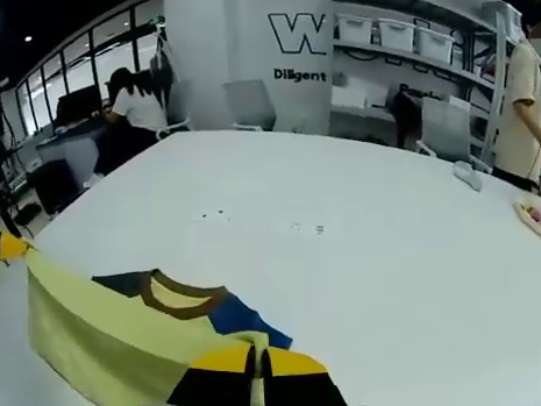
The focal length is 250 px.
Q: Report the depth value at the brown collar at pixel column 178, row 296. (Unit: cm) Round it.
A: About 31cm
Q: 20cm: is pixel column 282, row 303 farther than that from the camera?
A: Yes
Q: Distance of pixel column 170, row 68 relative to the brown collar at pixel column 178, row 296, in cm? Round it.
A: About 242cm
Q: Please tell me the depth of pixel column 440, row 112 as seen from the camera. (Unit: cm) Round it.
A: About 141cm
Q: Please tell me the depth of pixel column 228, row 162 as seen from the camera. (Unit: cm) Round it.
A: About 72cm
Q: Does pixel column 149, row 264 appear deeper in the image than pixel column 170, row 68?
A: No
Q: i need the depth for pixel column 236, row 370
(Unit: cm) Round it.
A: About 8cm
